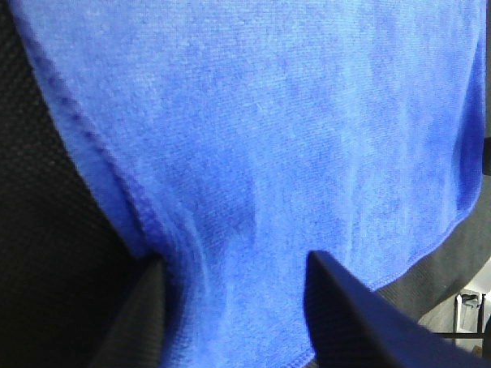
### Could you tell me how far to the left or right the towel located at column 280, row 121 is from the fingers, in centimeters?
right by 2 cm

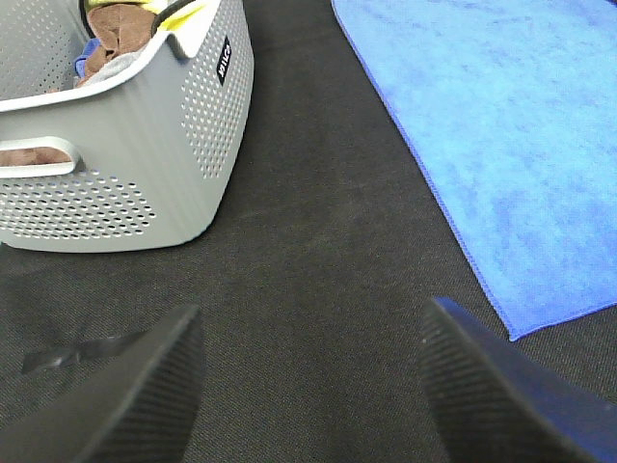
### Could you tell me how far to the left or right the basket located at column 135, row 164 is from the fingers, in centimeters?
left by 12 cm

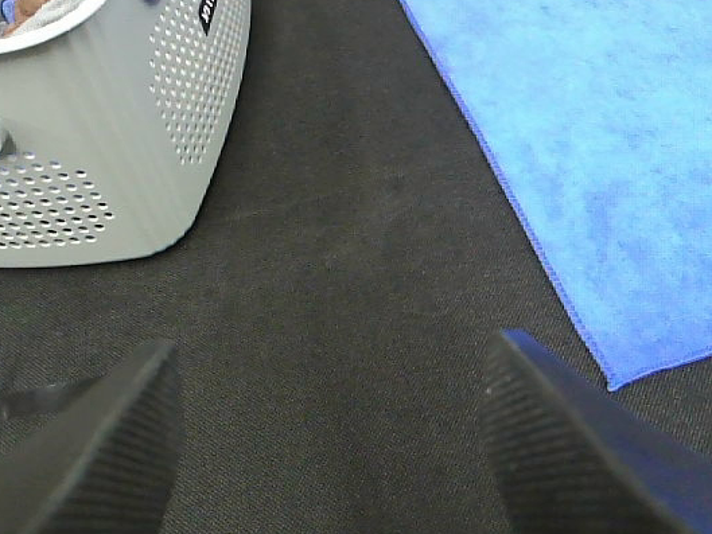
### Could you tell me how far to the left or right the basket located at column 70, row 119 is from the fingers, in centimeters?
left by 13 cm

